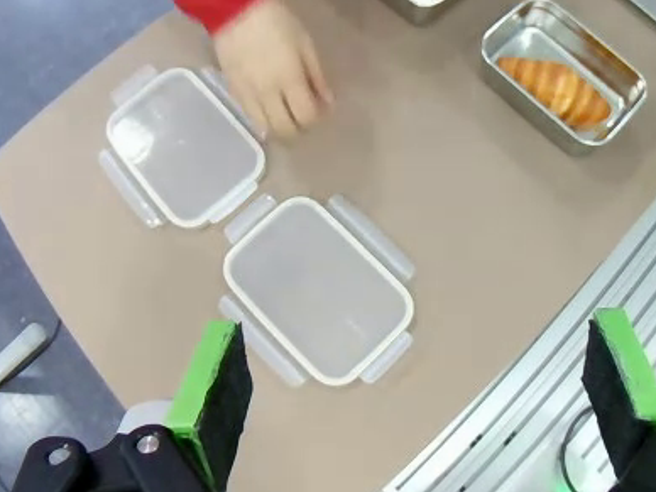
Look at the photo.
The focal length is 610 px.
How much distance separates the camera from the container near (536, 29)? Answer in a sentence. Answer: Looking through the camera, the container near (536, 29) is about 76.0 cm away.
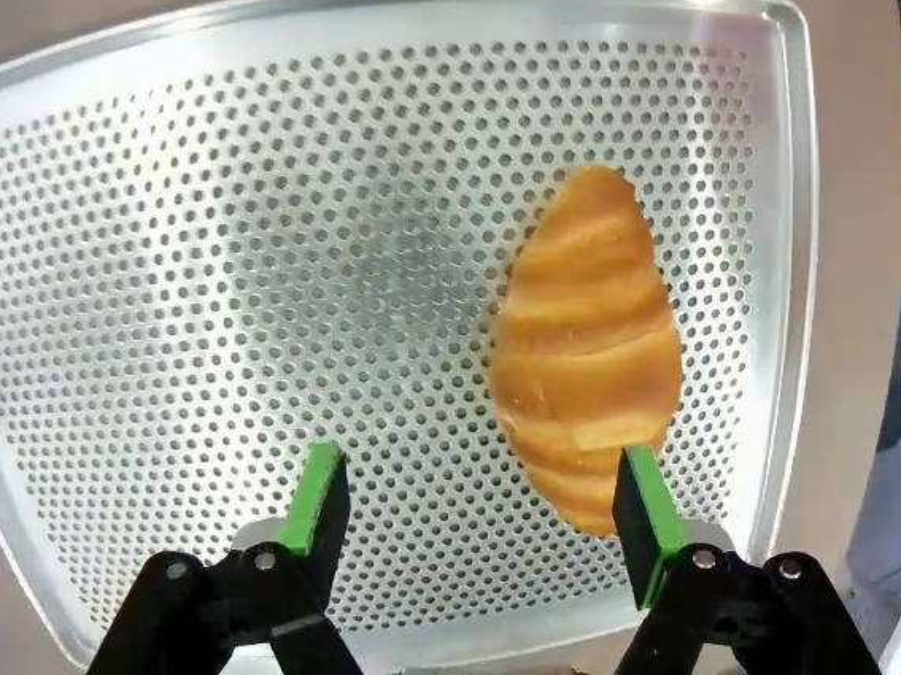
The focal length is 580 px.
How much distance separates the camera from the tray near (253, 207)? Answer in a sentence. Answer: Looking through the camera, the tray near (253, 207) is about 20.0 cm away.
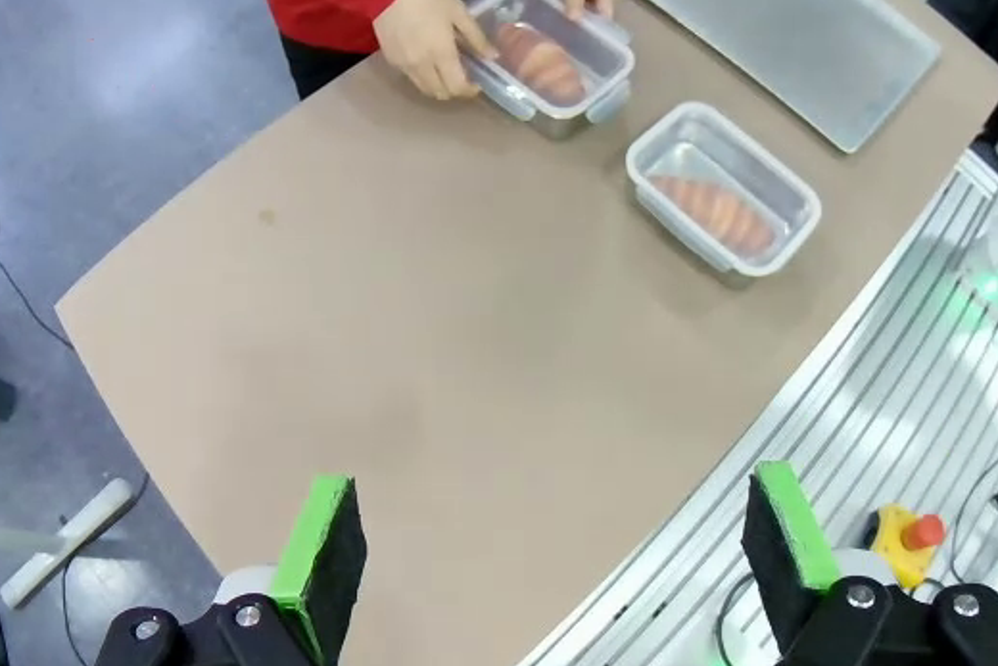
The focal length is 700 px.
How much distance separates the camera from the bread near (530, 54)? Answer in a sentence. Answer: Looking through the camera, the bread near (530, 54) is about 75.0 cm away.
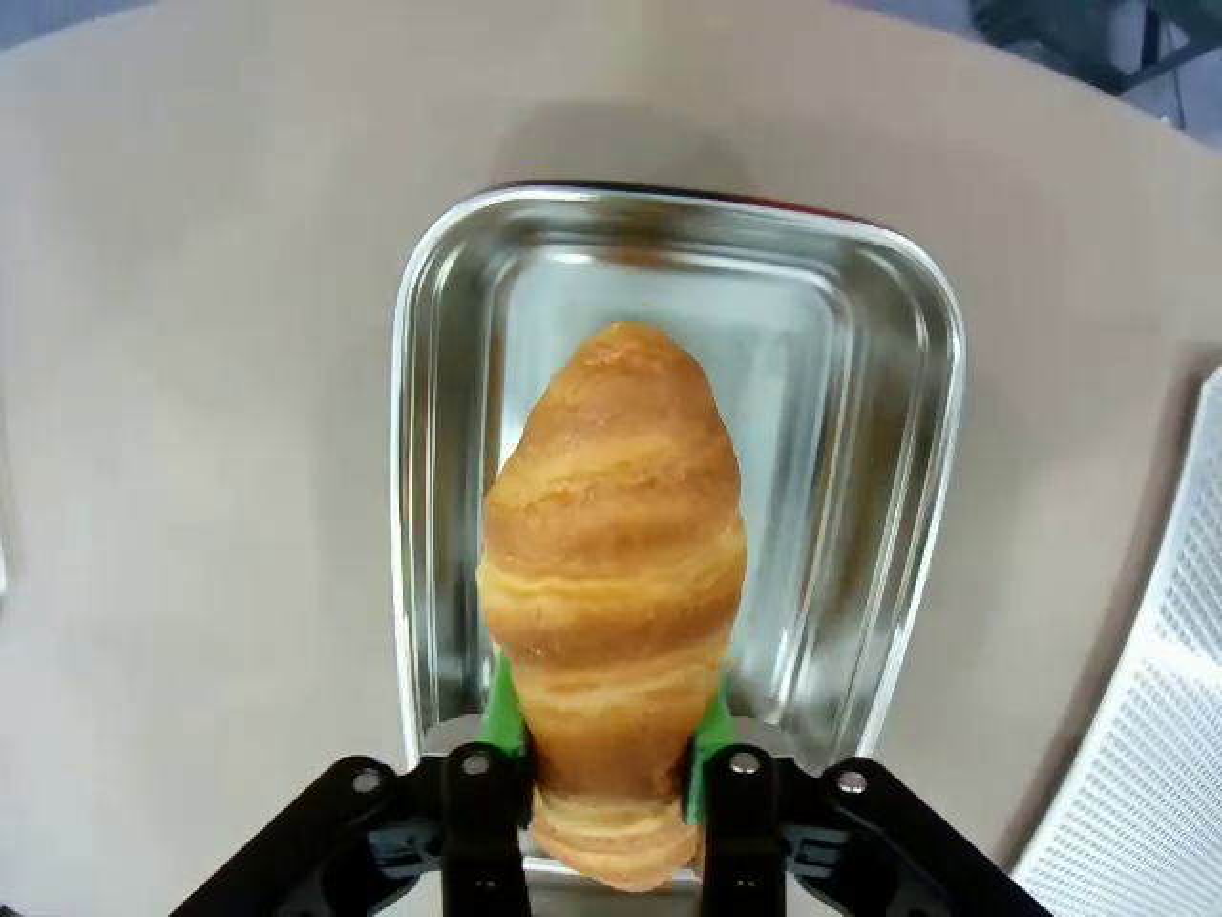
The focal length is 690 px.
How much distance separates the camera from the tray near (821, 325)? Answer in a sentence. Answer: Looking through the camera, the tray near (821, 325) is about 18.9 cm away.
